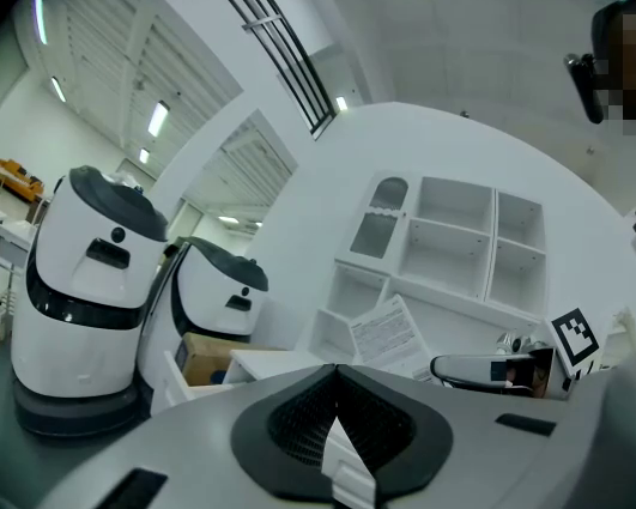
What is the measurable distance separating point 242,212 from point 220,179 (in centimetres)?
111.2

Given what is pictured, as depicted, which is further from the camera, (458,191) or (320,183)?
(320,183)

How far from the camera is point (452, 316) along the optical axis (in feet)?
2.379

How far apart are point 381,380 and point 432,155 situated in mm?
1679

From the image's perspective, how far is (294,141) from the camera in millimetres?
1890

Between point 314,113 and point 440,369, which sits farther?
point 314,113

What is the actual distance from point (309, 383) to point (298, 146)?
2.303 meters

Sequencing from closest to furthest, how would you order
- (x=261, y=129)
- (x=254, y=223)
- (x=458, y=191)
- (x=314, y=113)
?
(x=458, y=191) < (x=261, y=129) < (x=314, y=113) < (x=254, y=223)

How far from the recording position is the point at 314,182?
1.725 metres

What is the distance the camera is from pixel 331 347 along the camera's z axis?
926 mm

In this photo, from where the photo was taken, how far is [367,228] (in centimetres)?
89.4

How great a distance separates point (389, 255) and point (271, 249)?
1080 millimetres

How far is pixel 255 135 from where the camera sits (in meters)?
1.942

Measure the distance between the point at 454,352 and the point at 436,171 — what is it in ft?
3.953

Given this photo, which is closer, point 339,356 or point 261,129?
point 339,356

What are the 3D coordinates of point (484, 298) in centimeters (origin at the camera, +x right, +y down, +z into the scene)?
(63.7, 15.6, 51.8)

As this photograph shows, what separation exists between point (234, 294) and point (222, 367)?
1.262ft

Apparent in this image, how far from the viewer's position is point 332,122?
7.459 ft

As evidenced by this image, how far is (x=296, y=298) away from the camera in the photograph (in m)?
1.216

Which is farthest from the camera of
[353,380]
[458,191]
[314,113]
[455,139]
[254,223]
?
[254,223]

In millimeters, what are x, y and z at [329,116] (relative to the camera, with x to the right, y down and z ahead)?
(143, -2085, 2424)

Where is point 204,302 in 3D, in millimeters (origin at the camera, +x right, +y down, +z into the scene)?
(-546, 216, 777)

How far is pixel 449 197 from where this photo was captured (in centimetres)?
88.6
